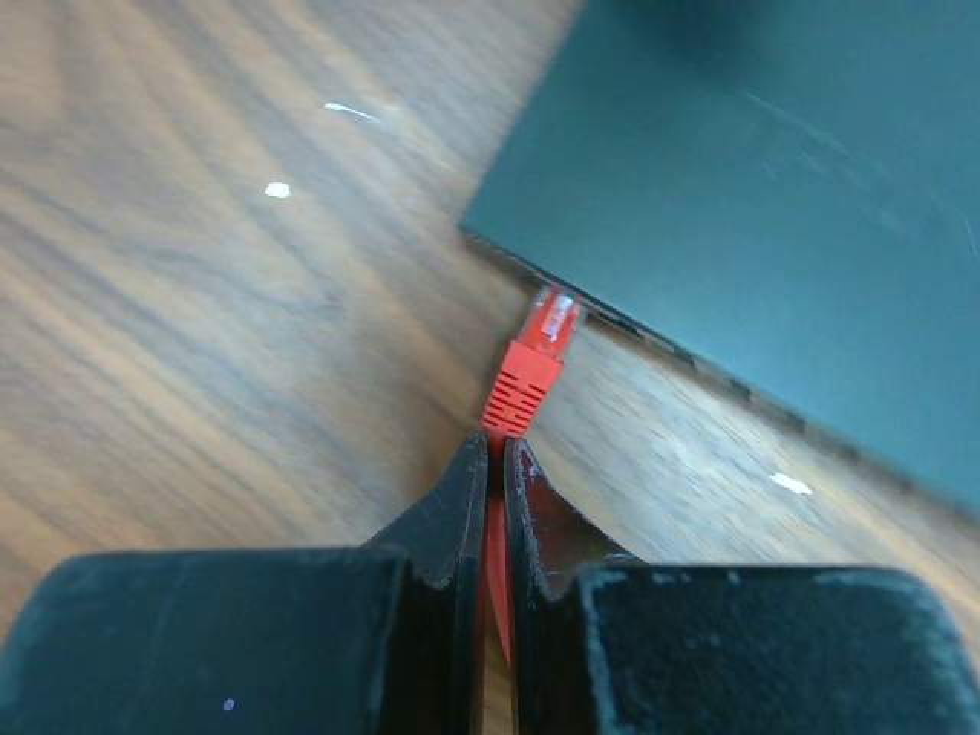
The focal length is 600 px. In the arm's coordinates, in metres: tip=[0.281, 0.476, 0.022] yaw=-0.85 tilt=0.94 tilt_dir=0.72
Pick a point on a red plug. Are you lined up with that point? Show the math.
Red plug: pixel (529, 368)
Going straight down, the gripper lands at: (496, 448)
Gap right in the picture ≈ 0.008 m
Gap up in the picture ≈ 0.020 m
Picture right, in the arm's axes = (cos(yaw), sin(yaw)) = (cos(-0.85), sin(-0.85)) = (0.660, -0.751)
Picture up, in the arm's axes = (-sin(yaw), cos(yaw)) = (0.751, 0.660)
Move = gap right × picture right + gap up × picture up = 0.008 × (0.660, -0.751) + 0.020 × (0.751, 0.660) = (0.020, 0.007) m
Target = tip + move = (0.281, 0.476) + (0.020, 0.007) = (0.301, 0.483) m
Distance to move = √(0.020² + 0.007²) = 0.021 m
Lined up (within 0.02 m)? 0.021 ≥ 0.02, so no
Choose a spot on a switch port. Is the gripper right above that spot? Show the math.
Switch port: pixel (579, 303)
Going straight down, the gripper lands at: (496, 448)
Gap right in the picture ≈ 0.020 m
Gap up in the picture ≈ 0.035 m
Picture right, in the arm's axes = (cos(yaw), sin(yaw)) = (cos(-0.85), sin(-0.85)) = (0.660, -0.751)
Picture up, in the arm's axes = (-sin(yaw), cos(yaw)) = (0.751, 0.660)
Move = gap right × picture right + gap up × picture up = 0.020 × (0.660, -0.751) + 0.035 × (0.751, 0.660) = (0.039, 0.008) m
Target = tip + move = (0.281, 0.476) + (0.039, 0.008) = (0.320, 0.484) m
Distance to move = √(0.039² + 0.008²) = 0.040 m
Lined up (within 0.02 m)? 0.040 ≥ 0.02, so no
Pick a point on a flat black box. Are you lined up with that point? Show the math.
Flat black box: pixel (766, 184)
Going straight down, the gripper lands at: (496, 448)
Gap right in the picture ≈ 0.065 m
Gap up in the picture ≈ 0.064 m
Picture right, in the arm's axes = (cos(yaw), sin(yaw)) = (cos(-0.85), sin(-0.85)) = (0.660, -0.751)
Picture up, in the arm's axes = (-sin(yaw), cos(yaw)) = (0.751, 0.660)
Move = gap right × picture right + gap up × picture up = 0.065 × (0.660, -0.751) + 0.064 × (0.751, 0.660) = (0.091, -0.007) m
Target = tip + move = (0.281, 0.476) + (0.091, -0.007) = (0.372, 0.469) m
Distance to move = √(0.091² + (-0.007)²) = 0.091 m
Lined up (within 0.02 m)? 0.091 ≥ 0.02, so no
